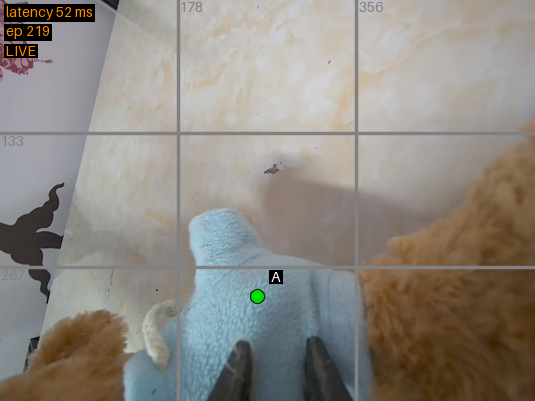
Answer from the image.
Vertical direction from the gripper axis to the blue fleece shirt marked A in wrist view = up
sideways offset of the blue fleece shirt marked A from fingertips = 0.6 centimeters to the left
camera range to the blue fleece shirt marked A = 9.6 centimeters
